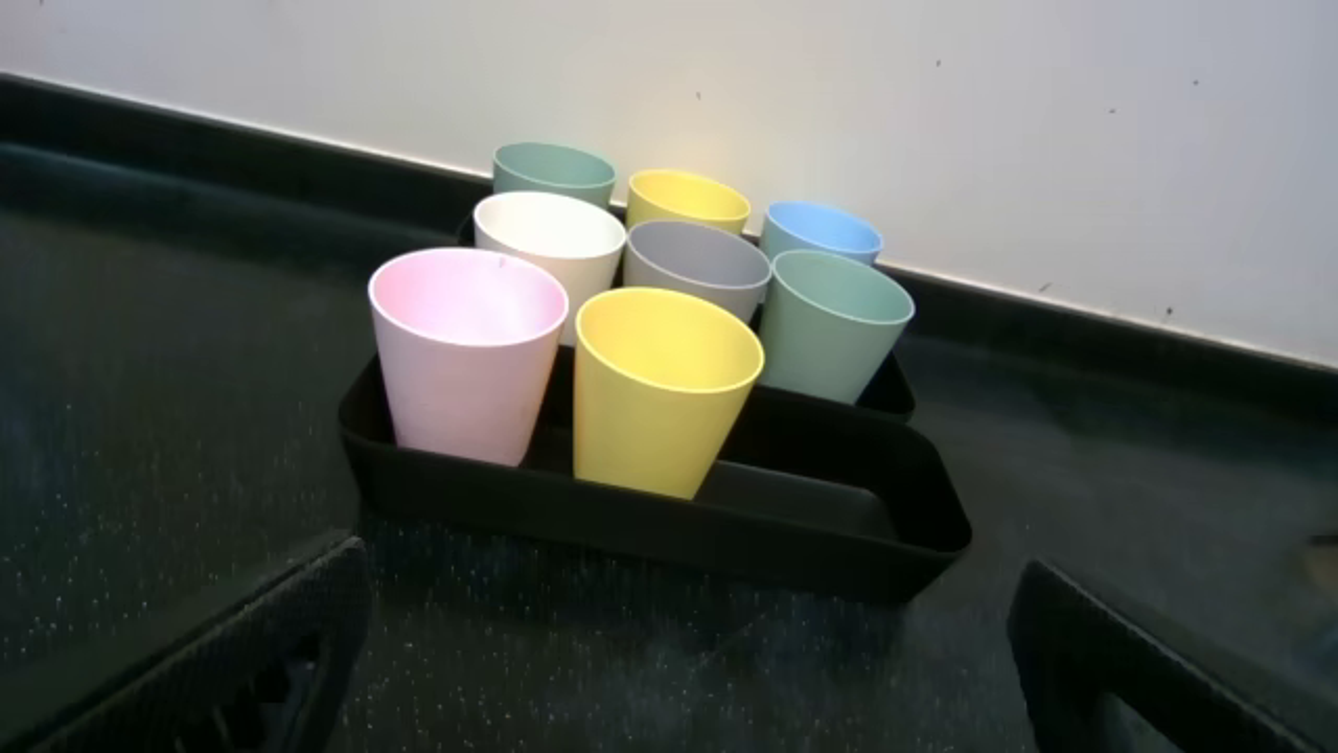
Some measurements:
For a person standing opposite the camera and facing it, which side of the pink cup at pixel x=467, y=302 is the grey cup at pixel x=680, y=247 on from their point of view, right or left?
Answer:
Left.
Moving leftward in the image from the pink cup at pixel x=467, y=302, is the gripper heading away from or toward the grey cup at pixel x=680, y=247?
Answer:
Away from.
